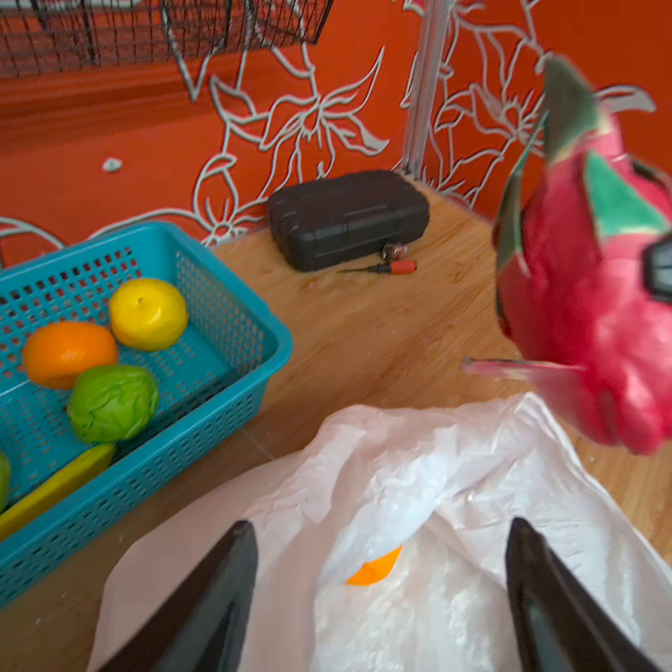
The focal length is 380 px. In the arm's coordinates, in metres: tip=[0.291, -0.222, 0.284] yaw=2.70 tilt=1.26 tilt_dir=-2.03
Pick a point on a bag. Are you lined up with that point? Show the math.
Bag: pixel (322, 516)
Where the gripper would land if it went straight down: (345, 670)
Gap right in the picture: about -0.019 m
Gap up in the picture: about 0.044 m
Picture right, in the arm's axes = (cos(yaw), sin(yaw)) = (cos(2.70), sin(2.70)) = (-0.904, 0.427)
Picture up, in the arm's axes = (-sin(yaw), cos(yaw)) = (-0.427, -0.904)
Move = gap right * picture right + gap up * picture up = -0.019 * (-0.904, 0.427) + 0.044 * (-0.427, -0.904) = (-0.002, -0.048) m
Target = tip + move = (0.291, -0.222) + (-0.002, -0.048) = (0.289, -0.270) m
Length of the move = sqrt((-0.002)^2 + (-0.048)^2) = 0.048 m
Lined up (within 0.02 m)? 0.048 >= 0.02, so no
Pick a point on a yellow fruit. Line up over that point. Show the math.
Yellow fruit: pixel (147, 304)
Where the gripper would land if it went straight down: (345, 670)
Gap right in the picture: about -0.227 m
Gap up in the picture: about 0.269 m
Picture right, in the arm's axes = (cos(yaw), sin(yaw)) = (cos(2.70), sin(2.70)) = (-0.904, 0.427)
Picture up, in the arm's axes = (-sin(yaw), cos(yaw)) = (-0.427, -0.904)
Move = gap right * picture right + gap up * picture up = -0.227 * (-0.904, 0.427) + 0.269 * (-0.427, -0.904) = (0.090, -0.340) m
Target = tip + move = (0.291, -0.222) + (0.090, -0.340) = (0.381, -0.562) m
Length of the move = sqrt(0.090^2 + (-0.340)^2) = 0.352 m
Lined up before moving (within 0.02 m)? 0.352 >= 0.02, so no
